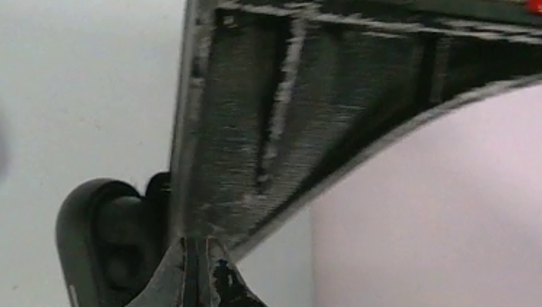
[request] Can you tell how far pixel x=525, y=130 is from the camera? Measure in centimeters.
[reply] 57.1
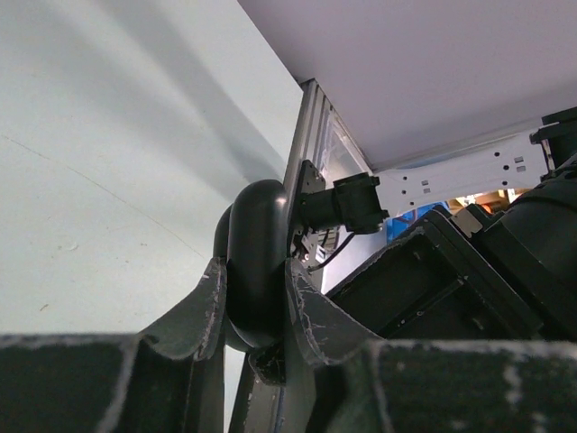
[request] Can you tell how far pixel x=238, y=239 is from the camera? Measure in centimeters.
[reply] 14.2
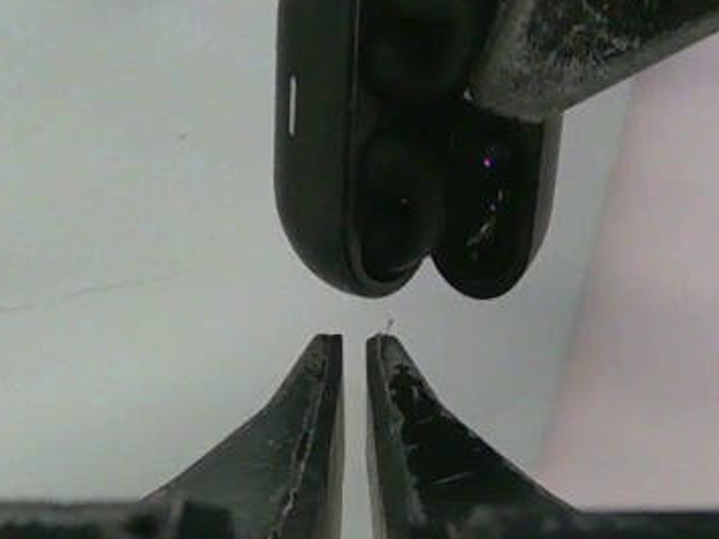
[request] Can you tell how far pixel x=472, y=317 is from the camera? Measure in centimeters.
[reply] 57.8
